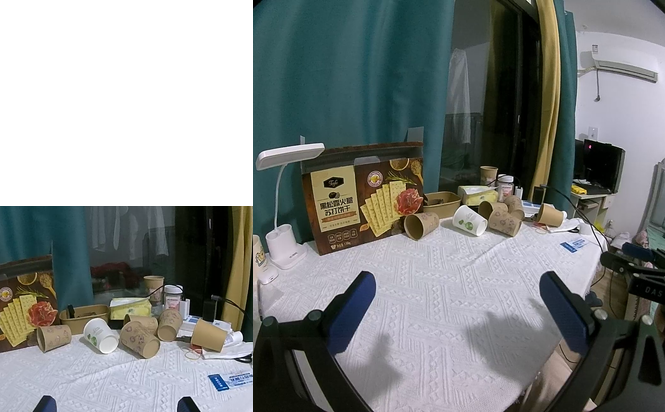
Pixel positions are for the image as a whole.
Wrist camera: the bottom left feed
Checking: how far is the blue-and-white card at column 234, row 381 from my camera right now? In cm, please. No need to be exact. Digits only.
36

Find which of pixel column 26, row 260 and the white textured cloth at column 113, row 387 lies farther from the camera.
pixel column 26, row 260

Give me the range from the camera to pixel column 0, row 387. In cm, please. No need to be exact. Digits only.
36

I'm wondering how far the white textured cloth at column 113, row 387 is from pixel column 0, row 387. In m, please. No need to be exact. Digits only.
0.26

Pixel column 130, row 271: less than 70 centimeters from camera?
No.

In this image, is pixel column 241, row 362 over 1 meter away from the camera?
No.

